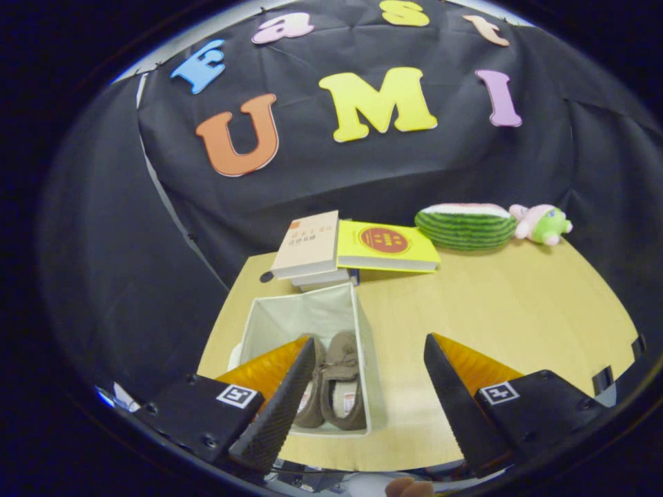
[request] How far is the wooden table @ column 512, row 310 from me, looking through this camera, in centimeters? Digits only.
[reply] 35.8
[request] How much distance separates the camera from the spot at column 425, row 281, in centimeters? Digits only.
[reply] 52.1
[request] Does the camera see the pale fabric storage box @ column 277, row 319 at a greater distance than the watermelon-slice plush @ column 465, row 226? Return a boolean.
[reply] false
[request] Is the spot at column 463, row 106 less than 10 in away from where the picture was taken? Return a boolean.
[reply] false
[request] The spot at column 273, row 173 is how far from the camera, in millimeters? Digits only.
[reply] 763
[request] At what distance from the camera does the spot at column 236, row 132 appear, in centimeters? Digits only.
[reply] 68.5
